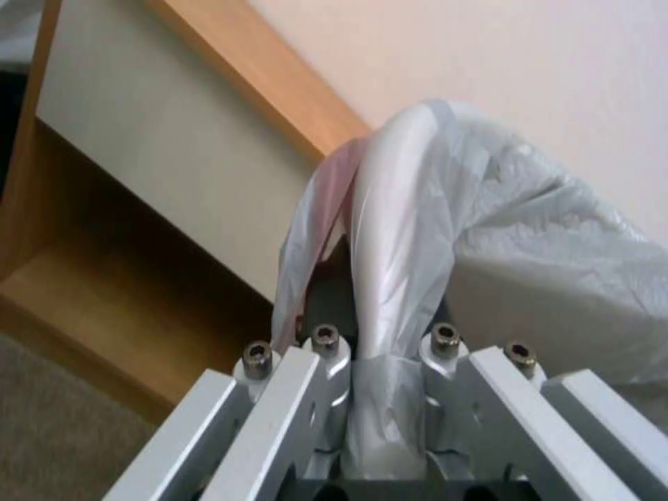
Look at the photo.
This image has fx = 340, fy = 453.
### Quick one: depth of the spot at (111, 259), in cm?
60.3 centimetres

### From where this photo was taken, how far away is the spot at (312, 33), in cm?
62.5 centimetres

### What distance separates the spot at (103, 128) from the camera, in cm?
36.2 centimetres

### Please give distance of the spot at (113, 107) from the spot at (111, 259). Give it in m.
0.325 metres

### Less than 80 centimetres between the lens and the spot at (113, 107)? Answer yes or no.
yes

